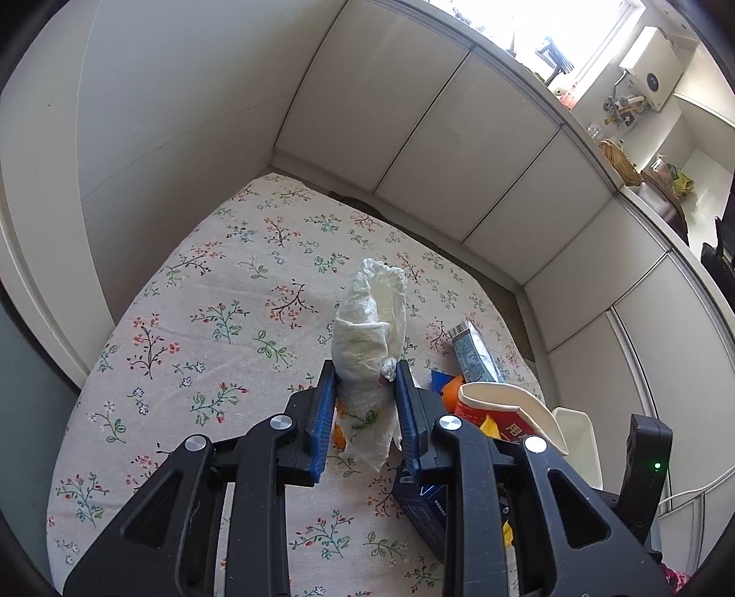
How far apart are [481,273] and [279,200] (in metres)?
1.011

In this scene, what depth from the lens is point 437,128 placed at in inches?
29.90

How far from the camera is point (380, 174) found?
2.966 ft

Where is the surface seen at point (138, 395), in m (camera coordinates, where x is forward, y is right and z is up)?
(0.161, -0.182, -0.076)

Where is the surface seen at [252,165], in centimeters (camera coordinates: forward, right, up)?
(75.2, -35.1, 41.7)

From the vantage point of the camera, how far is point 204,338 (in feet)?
0.732

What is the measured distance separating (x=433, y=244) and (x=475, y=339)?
2.754ft

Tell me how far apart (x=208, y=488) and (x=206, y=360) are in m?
0.188

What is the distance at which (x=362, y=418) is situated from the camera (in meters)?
0.113

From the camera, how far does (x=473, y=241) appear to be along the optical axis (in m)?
1.054

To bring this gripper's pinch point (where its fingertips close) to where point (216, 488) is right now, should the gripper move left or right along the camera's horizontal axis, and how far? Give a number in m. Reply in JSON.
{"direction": "left", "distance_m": 0.041}

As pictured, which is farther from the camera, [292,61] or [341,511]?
[292,61]

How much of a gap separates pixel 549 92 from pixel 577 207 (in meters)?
0.480

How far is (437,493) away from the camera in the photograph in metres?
0.177

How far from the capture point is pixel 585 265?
33.91 inches

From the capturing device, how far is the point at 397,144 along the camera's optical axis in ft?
2.686

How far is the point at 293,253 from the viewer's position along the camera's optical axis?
1.093 feet

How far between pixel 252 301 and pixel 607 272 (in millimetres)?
1106

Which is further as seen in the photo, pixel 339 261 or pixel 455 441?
pixel 339 261

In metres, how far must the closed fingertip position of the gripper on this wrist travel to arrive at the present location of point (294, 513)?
0.148

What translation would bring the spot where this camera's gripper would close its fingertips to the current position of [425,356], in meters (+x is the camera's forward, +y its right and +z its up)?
(0.212, 0.073, -0.035)

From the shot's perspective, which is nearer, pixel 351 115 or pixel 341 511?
pixel 341 511

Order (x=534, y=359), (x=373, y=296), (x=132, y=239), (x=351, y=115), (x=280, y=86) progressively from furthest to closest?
(x=534, y=359)
(x=351, y=115)
(x=280, y=86)
(x=132, y=239)
(x=373, y=296)

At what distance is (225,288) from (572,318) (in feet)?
3.576

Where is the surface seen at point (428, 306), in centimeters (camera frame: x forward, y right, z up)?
(39.3, 8.7, -1.0)

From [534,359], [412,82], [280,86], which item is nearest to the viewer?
[280,86]

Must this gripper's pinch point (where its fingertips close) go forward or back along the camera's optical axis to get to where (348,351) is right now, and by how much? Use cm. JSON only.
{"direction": "back", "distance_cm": 2.3}
